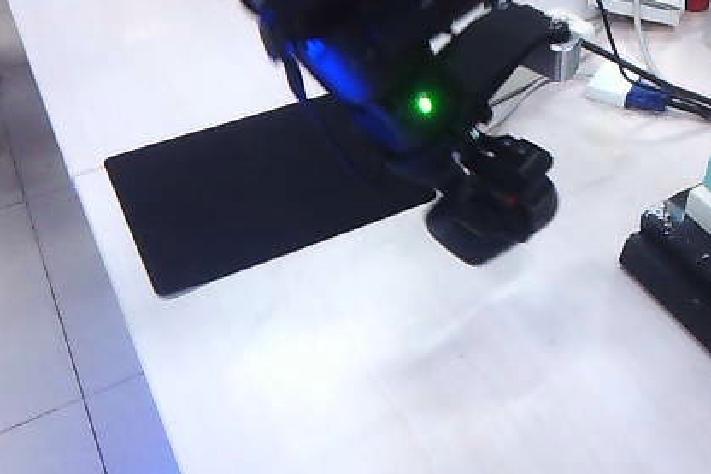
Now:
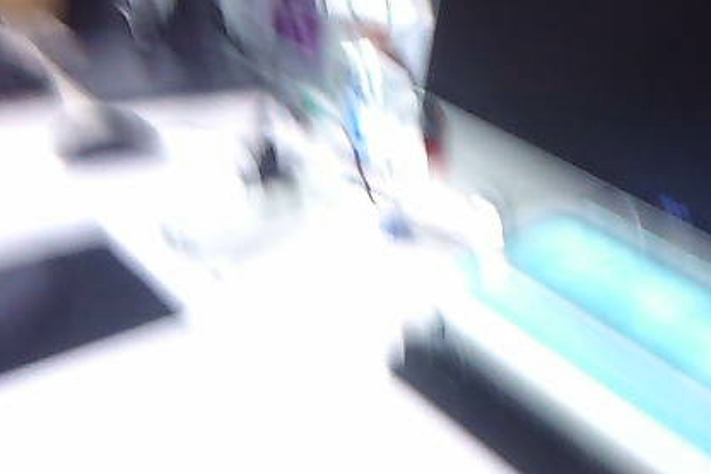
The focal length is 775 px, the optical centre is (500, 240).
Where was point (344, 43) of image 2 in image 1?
out of view
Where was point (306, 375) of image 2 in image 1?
[539, 268]
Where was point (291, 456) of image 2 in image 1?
[518, 355]
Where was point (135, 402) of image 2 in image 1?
[377, 284]
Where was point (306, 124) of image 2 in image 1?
out of view
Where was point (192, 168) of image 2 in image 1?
hidden
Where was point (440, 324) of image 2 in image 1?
[685, 227]
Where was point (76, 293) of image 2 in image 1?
[331, 167]
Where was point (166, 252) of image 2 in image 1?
hidden
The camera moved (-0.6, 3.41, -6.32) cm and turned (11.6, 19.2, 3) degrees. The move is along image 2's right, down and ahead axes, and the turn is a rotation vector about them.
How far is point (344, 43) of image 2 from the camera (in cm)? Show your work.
Match in image 1: out of view, so can't triangulate
Depth by eye ≈ 101.8 cm
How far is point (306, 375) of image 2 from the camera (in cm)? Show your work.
Match in image 1: (539, 268)
Lens distortion: small
Without the rotation = (539, 268) rotated by (-11.6, -19.2, -3) degrees = (275, 439)
Disparity in y = 439 - 375 = 64 px
Pixels from centre = 439 - 240 = 199 px
Depth = (focal length × move down - pixels from centre × move ahead) / disparity = (775 × 3.41 - 199 × (-6.32)) / 64 = (2642.75 - (-1257.68)) / 64 = 3900.43 / 64 = 60.9 cm
